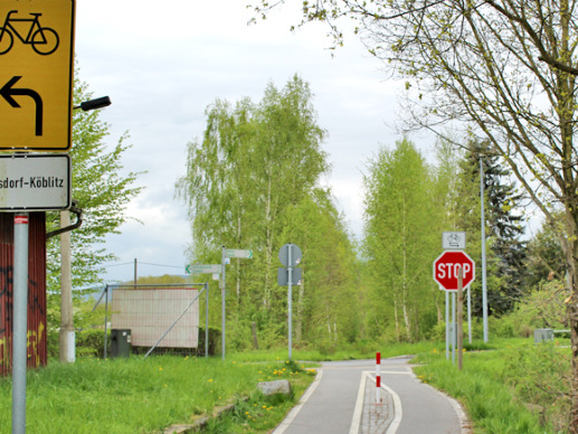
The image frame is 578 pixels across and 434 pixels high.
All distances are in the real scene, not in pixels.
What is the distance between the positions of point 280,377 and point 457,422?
7.61 meters

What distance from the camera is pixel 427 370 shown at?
21267 mm

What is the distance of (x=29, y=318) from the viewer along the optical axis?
1448 cm

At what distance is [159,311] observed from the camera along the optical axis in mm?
22329

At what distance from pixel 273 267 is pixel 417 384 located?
24.4 meters

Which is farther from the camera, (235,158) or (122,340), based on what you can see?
(235,158)

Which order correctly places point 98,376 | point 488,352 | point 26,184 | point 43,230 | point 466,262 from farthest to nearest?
point 488,352, point 466,262, point 43,230, point 98,376, point 26,184

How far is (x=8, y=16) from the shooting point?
4.35 metres

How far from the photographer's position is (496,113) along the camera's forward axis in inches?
542

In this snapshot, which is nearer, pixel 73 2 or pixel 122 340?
pixel 73 2

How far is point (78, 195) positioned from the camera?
2724 cm

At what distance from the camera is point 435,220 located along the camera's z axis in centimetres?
4778

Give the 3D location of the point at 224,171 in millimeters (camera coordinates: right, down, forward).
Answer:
(-3627, -2548, 44890)

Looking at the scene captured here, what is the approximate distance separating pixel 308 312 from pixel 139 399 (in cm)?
3716

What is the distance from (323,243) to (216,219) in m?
6.57

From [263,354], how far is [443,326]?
13.4m

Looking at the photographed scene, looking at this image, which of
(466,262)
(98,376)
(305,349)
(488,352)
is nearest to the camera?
(98,376)

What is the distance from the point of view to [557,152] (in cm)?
1255

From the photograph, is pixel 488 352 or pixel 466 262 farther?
pixel 488 352

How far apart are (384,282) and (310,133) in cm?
1015

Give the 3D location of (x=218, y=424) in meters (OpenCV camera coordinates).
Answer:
(-0.93, 2.74, 10.60)

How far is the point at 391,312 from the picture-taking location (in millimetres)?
49678

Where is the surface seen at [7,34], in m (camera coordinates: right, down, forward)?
(-1.51, -0.98, 4.35)
